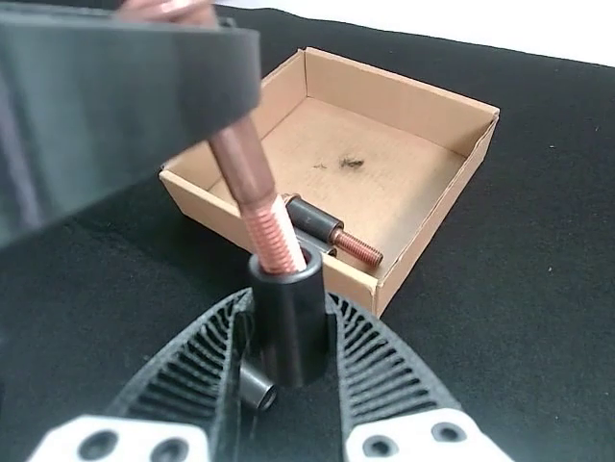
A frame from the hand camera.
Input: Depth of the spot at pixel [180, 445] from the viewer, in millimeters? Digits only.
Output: 72
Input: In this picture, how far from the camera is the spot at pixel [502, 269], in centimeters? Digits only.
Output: 25.5
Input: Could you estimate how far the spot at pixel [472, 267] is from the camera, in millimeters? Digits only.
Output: 258
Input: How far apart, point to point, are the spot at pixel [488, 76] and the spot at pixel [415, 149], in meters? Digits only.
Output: 0.114
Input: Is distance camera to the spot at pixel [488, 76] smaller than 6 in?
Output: No
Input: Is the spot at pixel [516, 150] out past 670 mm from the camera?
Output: No
